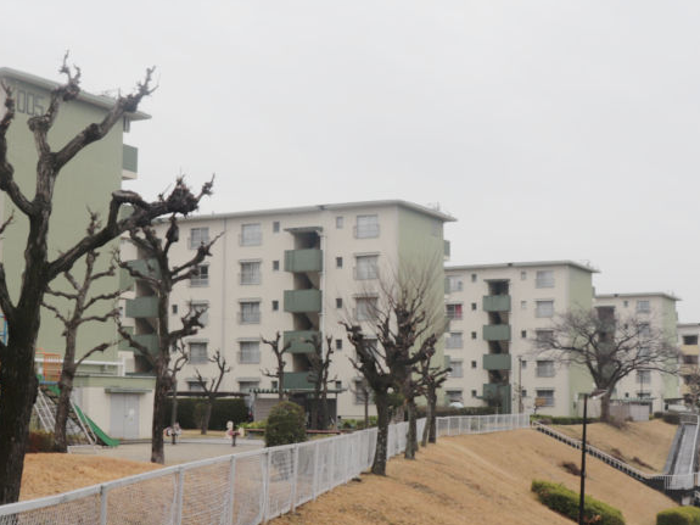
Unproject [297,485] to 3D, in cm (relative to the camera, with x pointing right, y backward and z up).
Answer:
(-100, -2087, -426)

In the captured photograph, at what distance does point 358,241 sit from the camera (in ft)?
222

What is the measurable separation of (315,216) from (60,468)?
50638 millimetres

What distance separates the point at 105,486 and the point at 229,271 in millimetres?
60150

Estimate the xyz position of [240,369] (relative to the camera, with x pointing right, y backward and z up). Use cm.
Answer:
(-683, -6854, -671)

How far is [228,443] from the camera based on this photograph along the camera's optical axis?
43.7m

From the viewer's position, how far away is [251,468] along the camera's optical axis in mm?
17063

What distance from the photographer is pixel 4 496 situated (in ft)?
39.2

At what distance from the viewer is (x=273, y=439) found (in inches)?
1227

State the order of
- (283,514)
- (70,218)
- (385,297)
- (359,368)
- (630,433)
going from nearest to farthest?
1. (283,514)
2. (359,368)
3. (70,218)
4. (385,297)
5. (630,433)

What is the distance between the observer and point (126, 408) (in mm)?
47076

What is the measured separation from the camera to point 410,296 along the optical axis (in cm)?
6094

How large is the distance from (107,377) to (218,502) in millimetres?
32307

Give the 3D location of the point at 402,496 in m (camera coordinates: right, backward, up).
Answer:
(1.35, -28.03, -6.01)

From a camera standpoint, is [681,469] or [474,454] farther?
[681,469]

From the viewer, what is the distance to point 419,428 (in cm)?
4874

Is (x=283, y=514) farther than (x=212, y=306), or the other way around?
(x=212, y=306)

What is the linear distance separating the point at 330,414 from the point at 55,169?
176 feet

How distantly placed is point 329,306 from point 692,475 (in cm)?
2395

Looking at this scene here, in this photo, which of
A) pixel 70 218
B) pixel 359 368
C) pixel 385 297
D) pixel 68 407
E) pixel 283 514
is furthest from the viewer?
pixel 385 297

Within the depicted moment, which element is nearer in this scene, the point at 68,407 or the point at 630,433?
the point at 68,407

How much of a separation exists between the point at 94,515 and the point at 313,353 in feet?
176

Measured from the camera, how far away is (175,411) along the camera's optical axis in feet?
178
